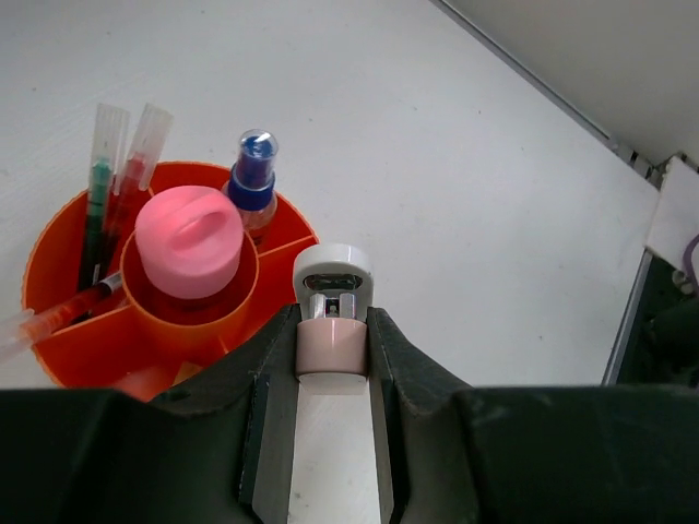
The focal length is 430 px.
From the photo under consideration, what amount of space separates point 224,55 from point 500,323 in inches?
14.18

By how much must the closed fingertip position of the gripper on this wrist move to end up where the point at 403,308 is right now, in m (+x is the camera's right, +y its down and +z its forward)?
(0.049, 0.018, 0.211)

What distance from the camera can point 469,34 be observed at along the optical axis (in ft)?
1.807

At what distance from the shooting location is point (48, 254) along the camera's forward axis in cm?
20.6

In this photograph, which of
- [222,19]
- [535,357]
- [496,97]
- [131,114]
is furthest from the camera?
[496,97]

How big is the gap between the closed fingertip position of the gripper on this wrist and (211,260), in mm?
56

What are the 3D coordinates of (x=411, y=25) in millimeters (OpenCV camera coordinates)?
(71, -295, 516)

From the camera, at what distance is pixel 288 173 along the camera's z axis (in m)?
0.375

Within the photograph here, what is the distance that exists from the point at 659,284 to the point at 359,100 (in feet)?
1.274

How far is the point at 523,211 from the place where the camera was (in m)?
0.454

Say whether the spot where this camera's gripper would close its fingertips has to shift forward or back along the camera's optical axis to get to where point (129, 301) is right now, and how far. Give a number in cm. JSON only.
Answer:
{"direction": "forward", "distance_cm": 3.7}

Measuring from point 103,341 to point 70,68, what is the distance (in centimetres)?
25.9

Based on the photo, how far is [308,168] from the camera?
0.384 metres

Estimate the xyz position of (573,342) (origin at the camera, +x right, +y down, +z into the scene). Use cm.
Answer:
(21.3, 7.1, 40.8)

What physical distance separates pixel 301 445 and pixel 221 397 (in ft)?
0.798

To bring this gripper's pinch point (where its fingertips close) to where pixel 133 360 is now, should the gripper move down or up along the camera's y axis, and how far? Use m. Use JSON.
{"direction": "down", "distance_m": 0.038}

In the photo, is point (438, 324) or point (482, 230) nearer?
point (438, 324)

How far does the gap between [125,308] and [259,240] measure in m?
0.075

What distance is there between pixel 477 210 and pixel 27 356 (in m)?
0.387

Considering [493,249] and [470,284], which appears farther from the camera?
[493,249]

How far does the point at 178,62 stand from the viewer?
0.382 metres

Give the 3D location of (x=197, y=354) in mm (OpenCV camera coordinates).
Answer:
(-82, 45, 225)

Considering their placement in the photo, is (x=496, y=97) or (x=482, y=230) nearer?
(x=482, y=230)

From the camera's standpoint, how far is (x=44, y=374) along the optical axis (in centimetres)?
26.0

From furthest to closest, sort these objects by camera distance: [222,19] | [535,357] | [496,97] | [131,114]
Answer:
1. [496,97]
2. [222,19]
3. [535,357]
4. [131,114]

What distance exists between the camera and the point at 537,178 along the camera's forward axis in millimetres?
483

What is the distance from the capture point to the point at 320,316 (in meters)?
0.131
